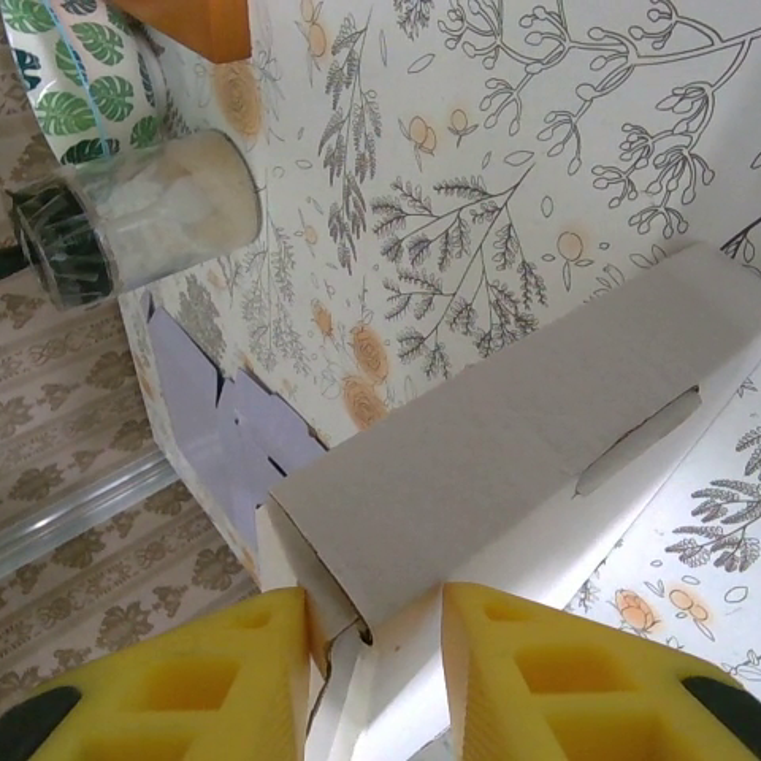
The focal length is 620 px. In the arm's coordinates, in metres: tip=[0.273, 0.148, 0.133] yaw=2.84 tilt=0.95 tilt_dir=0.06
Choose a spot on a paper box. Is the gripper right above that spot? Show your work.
Paper box: at (503, 482)
Going straight down, the gripper lands at: (380, 615)
Gap right in the image ≈ -0.002 m
Gap up in the image ≈ 0.008 m
Image right, in the arm's axes = (cos(yaw), sin(yaw)) = (cos(2.84), sin(2.84)) = (-0.955, 0.297)
Image up, in the arm's axes = (-sin(yaw), cos(yaw)) = (-0.297, -0.955)
Move = gap right × image right + gap up × image up = -0.002 × (-0.955, 0.297) + 0.008 × (-0.297, -0.955) = (0.000, -0.008) m
New position = tip + move = (0.273, 0.148) + (0.000, -0.008) = (0.273, 0.140) m
Length of the move = √(0.000² + (-0.008)²) = 0.008 m
Lined up (within 0.02 m)? 0.008 < 0.02, so yes
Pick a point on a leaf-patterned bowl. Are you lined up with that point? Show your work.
Leaf-patterned bowl: at (91, 72)
Going straight down, the gripper lands at: (380, 615)
Gap right in the image ≈ -0.306 m
Gap up in the image ≈ 0.002 m
Image right, in the arm's axes = (cos(yaw), sin(yaw)) = (cos(2.84), sin(2.84)) = (-0.955, 0.297)
Image up, in the arm's axes = (-sin(yaw), cos(yaw)) = (-0.297, -0.955)
Move = gap right × image right + gap up × image up = -0.306 × (-0.955, 0.297) + 0.002 × (-0.297, -0.955) = (0.292, -0.093) m
New position = tip + move = (0.273, 0.148) + (0.292, -0.093) = (0.565, 0.055) m
Length of the move = √(0.292² + (-0.093)²) = 0.306 m
Lined up (within 0.02 m)? 0.306 ≥ 0.02, so no
